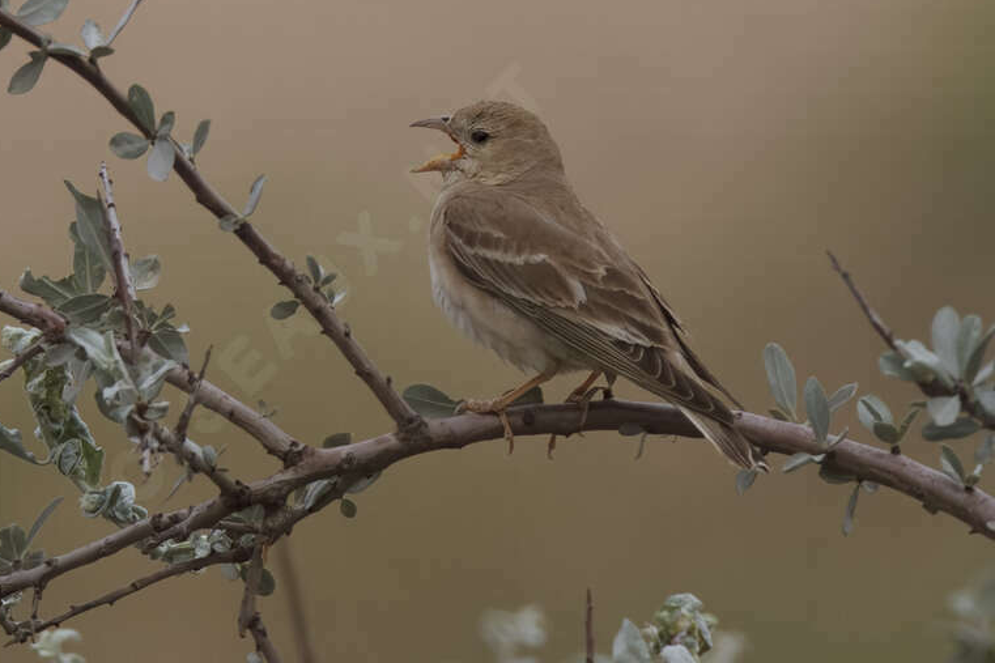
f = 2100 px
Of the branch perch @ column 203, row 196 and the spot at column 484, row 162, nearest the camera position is the branch perch @ column 203, row 196.
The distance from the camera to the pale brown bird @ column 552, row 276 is 28.6 in.
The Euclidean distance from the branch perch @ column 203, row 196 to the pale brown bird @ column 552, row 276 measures 9.1 in.
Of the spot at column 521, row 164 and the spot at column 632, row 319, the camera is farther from the spot at column 521, row 164.
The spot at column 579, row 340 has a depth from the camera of 27.2 in.
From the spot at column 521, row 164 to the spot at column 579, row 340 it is 5.7 in.
